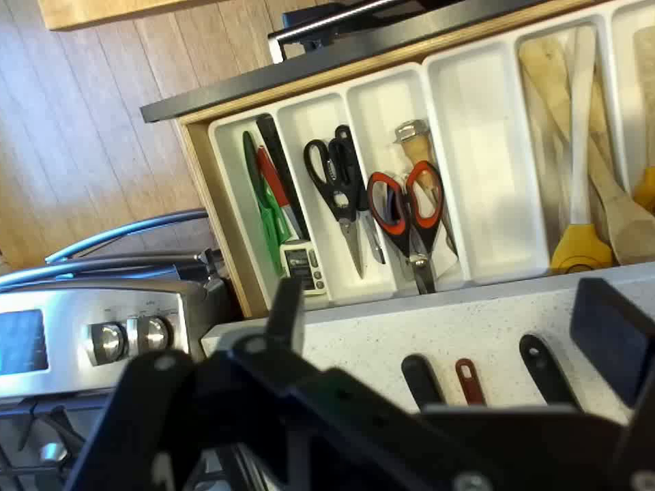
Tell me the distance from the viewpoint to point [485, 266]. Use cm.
63.0 cm

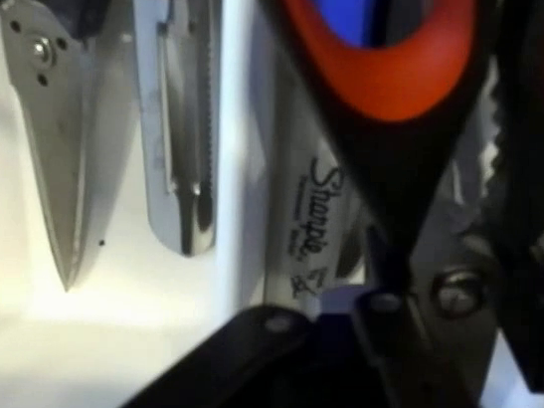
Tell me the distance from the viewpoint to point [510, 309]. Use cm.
14.5 cm

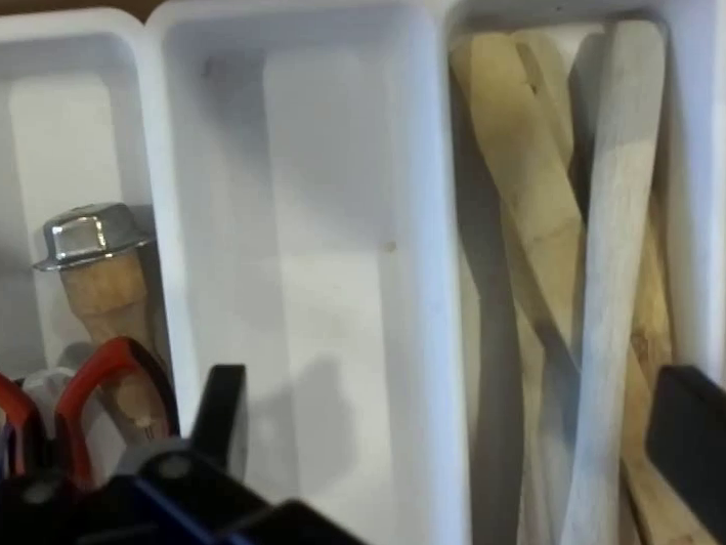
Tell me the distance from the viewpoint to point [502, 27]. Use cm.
27.9 cm

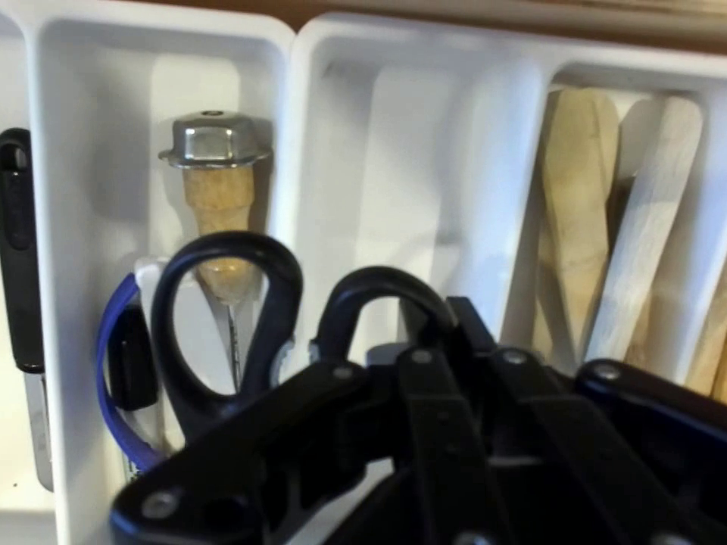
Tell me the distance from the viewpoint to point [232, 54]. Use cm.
23.3 cm

